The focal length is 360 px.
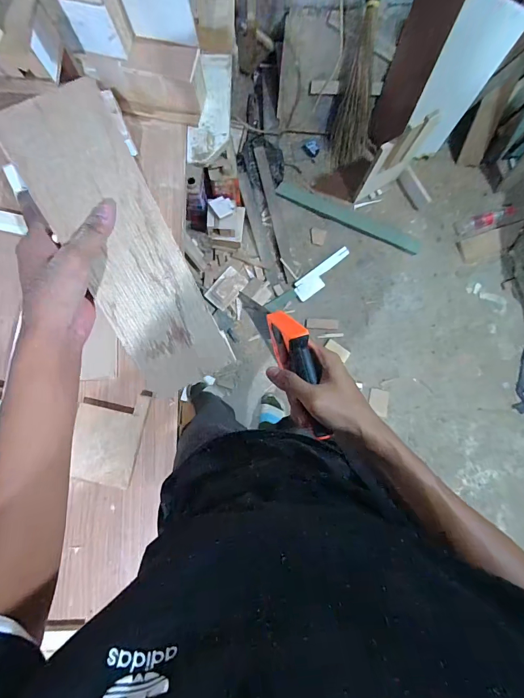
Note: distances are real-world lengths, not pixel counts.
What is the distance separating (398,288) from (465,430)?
61.4cm

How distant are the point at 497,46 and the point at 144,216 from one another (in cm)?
141.3

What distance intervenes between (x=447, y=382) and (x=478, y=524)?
1.194 m

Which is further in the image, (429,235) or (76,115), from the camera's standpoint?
(429,235)

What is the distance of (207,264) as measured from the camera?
1415 mm

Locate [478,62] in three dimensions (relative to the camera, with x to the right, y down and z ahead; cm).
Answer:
(70.8, -94.0, 116.4)

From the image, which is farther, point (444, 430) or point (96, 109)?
point (444, 430)

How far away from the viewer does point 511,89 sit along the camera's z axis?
4.058ft

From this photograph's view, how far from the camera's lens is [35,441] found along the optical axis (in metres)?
0.299

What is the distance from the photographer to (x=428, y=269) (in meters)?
1.444

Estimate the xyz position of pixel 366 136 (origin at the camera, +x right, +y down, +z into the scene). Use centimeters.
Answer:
(41.1, -83.4, 139.6)

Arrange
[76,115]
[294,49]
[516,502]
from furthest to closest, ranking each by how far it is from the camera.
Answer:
[516,502], [294,49], [76,115]

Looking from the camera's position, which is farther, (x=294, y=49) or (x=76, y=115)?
(x=294, y=49)

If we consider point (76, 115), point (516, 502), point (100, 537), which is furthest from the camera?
point (516, 502)

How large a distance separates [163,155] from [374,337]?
1037 millimetres

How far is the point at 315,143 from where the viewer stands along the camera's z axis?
1.452 m

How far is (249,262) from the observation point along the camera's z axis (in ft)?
4.732

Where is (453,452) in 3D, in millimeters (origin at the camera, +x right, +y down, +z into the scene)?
(753, 408, 1394)

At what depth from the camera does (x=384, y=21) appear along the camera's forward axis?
4.046 feet

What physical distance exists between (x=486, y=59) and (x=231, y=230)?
993 mm

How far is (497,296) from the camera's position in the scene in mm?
1415

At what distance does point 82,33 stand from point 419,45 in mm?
1019

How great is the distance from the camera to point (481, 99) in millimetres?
1268
